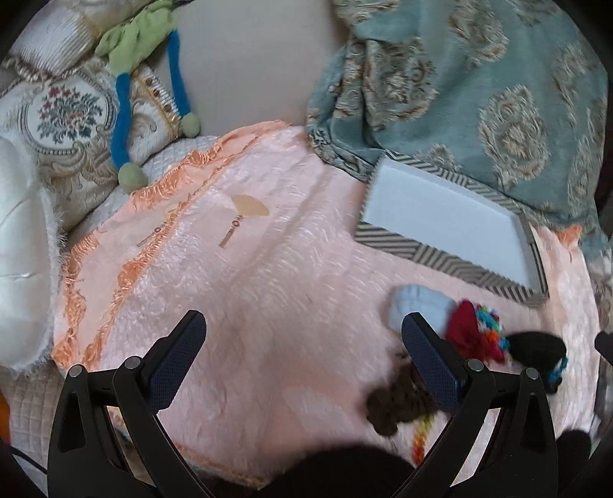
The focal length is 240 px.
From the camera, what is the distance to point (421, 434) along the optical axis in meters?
0.144

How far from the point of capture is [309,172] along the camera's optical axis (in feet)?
1.317

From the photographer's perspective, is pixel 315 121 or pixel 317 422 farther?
pixel 315 121

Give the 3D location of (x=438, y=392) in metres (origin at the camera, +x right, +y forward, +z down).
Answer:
(0.049, 0.064, 0.051)

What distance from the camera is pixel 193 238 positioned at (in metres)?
0.289

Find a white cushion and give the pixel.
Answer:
(19, 245)

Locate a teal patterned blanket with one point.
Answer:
[479, 84]

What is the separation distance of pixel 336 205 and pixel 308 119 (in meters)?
0.223

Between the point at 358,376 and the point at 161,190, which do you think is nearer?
the point at 358,376

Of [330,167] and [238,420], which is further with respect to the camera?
[330,167]

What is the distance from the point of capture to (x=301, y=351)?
0.201m

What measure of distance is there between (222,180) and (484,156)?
0.529m

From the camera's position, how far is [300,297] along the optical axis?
228mm

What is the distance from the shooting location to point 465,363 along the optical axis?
61mm

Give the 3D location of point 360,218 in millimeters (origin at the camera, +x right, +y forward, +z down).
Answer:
(69, 278, -39)

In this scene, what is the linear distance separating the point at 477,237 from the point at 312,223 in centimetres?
27.9

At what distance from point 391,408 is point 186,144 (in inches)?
27.25

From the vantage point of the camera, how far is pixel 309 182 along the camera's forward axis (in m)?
0.381

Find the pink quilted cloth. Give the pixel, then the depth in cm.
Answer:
(268,276), 22.7 cm

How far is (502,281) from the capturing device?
228 mm
